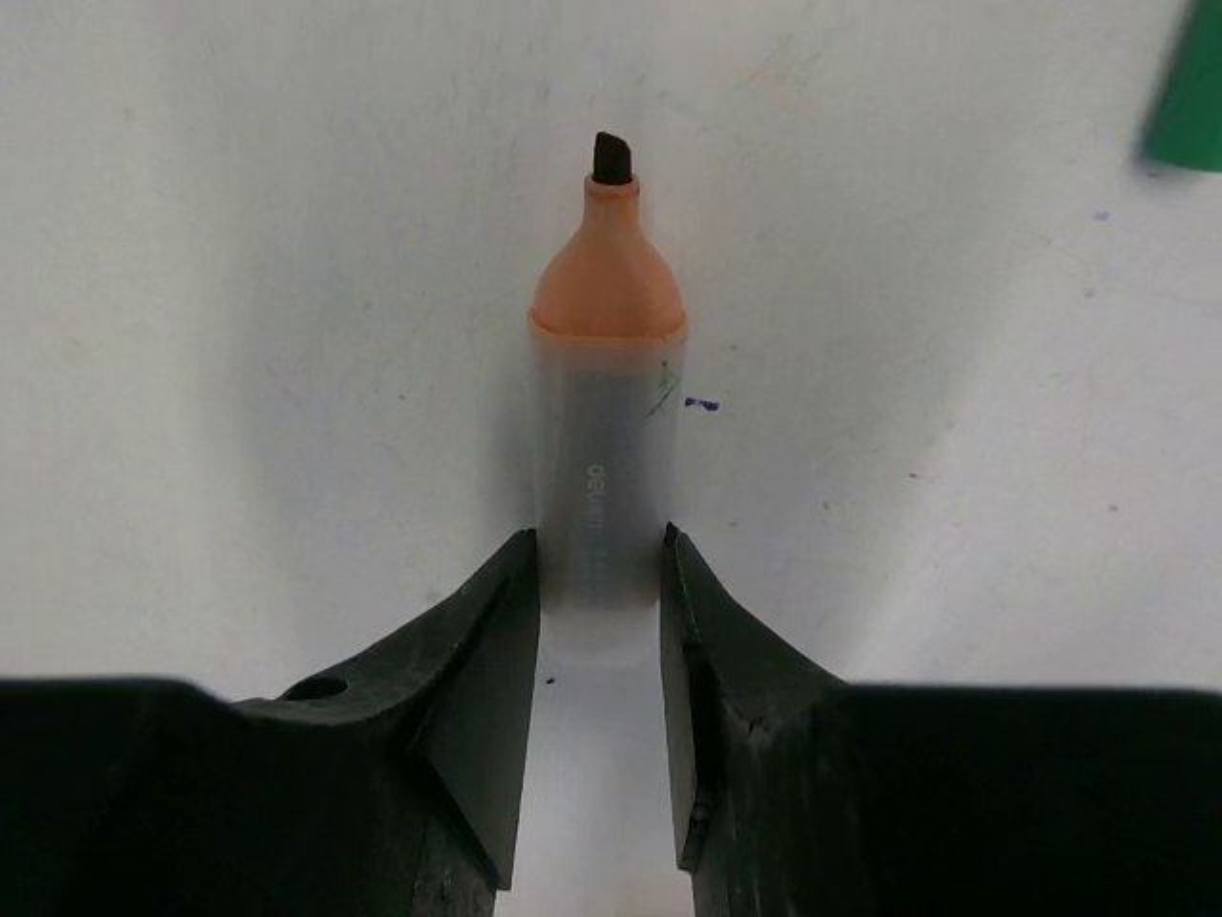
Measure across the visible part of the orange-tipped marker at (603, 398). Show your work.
True size ≈ 2.1 cm
Edge pixels: (537, 398), (678, 398)
Size in the image = 678 - 537 = 141 px
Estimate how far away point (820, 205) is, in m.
0.12
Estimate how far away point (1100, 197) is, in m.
0.12
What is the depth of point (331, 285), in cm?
13.0
